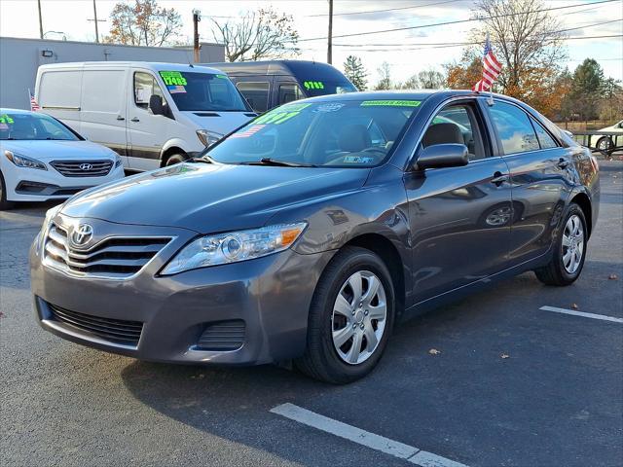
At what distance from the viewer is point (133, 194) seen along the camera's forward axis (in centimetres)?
376

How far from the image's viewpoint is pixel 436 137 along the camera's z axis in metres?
4.53

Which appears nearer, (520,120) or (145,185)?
(145,185)

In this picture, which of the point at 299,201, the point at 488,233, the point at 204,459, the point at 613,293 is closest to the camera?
the point at 204,459

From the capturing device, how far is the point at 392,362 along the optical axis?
13.5 feet

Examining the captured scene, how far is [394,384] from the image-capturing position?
12.4ft

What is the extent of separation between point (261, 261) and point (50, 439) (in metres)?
1.24

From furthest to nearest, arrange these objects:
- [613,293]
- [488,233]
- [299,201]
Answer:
[613,293] > [488,233] > [299,201]

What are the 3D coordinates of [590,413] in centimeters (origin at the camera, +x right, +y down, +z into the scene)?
(139, 90, 347)

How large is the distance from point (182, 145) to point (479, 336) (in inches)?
291

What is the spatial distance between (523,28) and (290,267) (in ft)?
140

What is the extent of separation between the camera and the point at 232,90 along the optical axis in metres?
12.1

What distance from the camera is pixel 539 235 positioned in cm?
534

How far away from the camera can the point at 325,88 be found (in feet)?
46.8

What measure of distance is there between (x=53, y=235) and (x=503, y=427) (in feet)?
8.31

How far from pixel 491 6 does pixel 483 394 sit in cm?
4362

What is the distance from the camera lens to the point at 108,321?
11.2 feet

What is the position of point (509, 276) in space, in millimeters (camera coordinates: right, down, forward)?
(1451, 317, 5094)

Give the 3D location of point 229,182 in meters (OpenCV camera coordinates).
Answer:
(-0.46, -0.29, 3.91)

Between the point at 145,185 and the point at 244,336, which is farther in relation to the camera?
the point at 145,185

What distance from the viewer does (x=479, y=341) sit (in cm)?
454

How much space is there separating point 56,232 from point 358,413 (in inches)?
74.0

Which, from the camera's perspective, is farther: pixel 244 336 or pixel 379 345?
pixel 379 345
